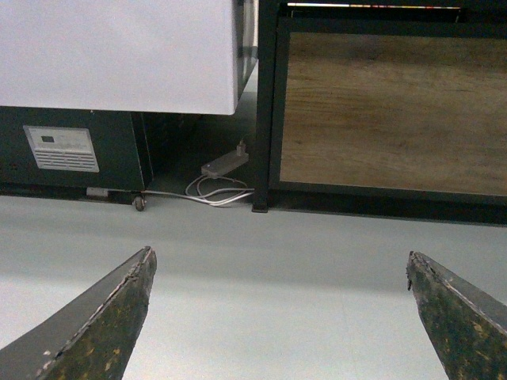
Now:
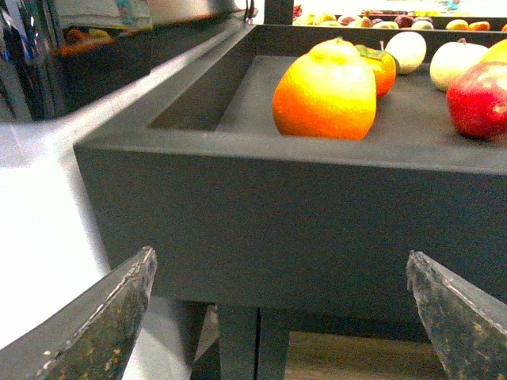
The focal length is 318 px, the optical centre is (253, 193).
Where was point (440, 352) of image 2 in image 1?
on the gripper
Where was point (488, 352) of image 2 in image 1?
on the gripper
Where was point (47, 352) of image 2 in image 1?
on the gripper
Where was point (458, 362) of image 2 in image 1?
on the gripper
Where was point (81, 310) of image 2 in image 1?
on the gripper
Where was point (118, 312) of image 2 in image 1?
on the gripper
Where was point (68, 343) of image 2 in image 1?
on the gripper
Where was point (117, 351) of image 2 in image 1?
on the gripper
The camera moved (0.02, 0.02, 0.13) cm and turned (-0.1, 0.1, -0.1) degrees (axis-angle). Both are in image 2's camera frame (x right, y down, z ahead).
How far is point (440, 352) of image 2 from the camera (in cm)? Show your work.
Same point in image 1: it moves with the camera, so can't triangulate
Depth by eye ≈ 8.4 cm
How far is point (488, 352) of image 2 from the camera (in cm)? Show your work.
Same point in image 1: it moves with the camera, so can't triangulate
Depth by eye ≈ 7.0 cm
